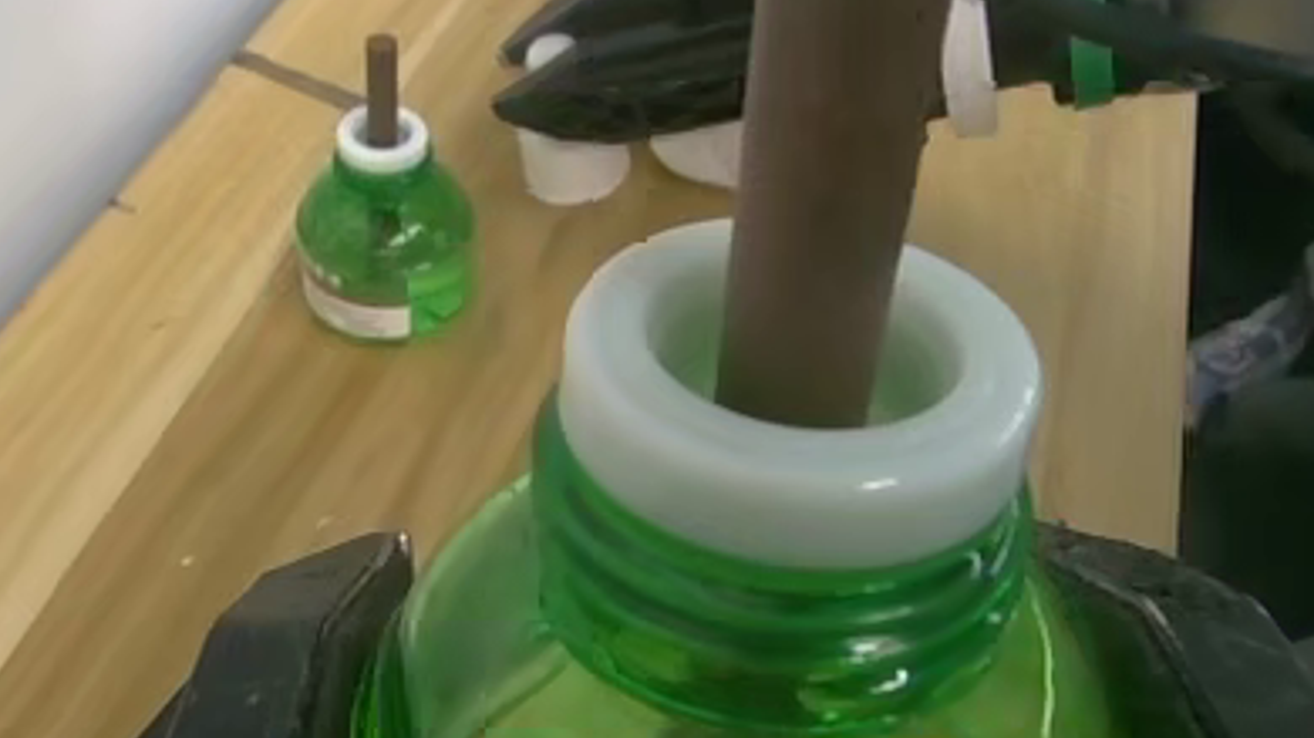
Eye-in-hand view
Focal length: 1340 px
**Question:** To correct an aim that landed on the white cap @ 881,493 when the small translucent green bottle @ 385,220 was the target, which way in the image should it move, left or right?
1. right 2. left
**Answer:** 2

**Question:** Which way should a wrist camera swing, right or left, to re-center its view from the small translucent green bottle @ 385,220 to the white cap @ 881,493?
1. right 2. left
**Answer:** 1

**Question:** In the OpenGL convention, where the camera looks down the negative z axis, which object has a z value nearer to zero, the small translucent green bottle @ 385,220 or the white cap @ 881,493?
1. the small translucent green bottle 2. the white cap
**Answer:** 2

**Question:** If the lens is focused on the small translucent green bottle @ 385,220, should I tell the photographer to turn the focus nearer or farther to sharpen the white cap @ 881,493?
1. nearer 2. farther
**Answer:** 1

